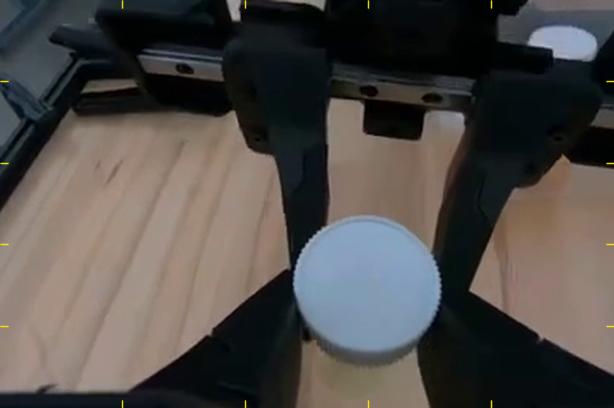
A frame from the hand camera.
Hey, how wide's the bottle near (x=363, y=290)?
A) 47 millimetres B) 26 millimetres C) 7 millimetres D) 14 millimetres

B

